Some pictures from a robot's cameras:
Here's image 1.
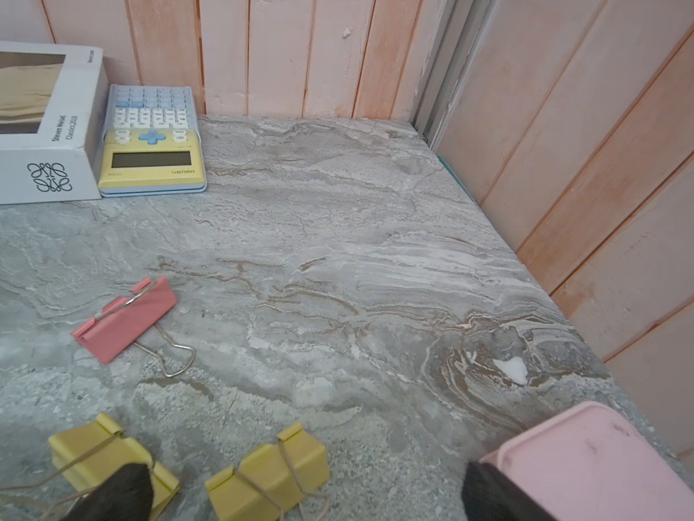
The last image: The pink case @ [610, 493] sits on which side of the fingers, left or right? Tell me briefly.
Right for the pink case @ [610, 493].

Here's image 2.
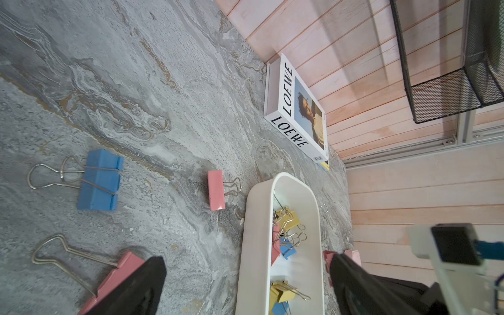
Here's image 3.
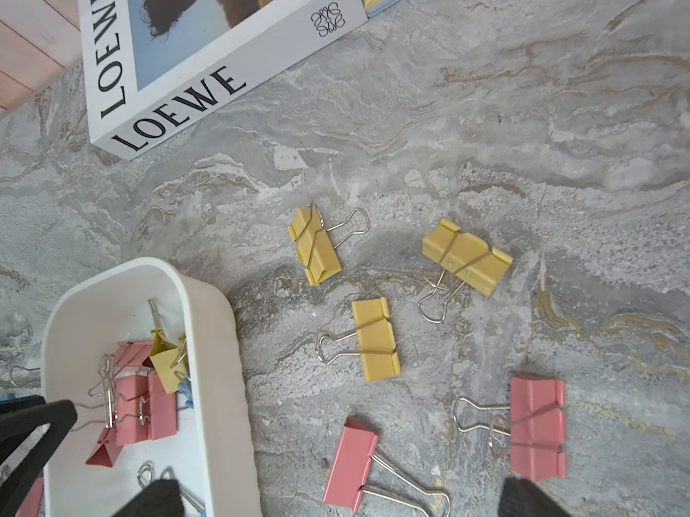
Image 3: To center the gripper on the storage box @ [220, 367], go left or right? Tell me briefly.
Left, as far as I can tell.

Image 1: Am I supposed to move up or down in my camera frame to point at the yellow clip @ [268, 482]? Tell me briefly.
Down, in its own frame.

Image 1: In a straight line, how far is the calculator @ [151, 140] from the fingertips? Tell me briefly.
Around 11.7 inches to the calculator @ [151, 140].

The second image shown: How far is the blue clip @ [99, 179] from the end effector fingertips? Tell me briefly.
Estimated at 5.8 inches.

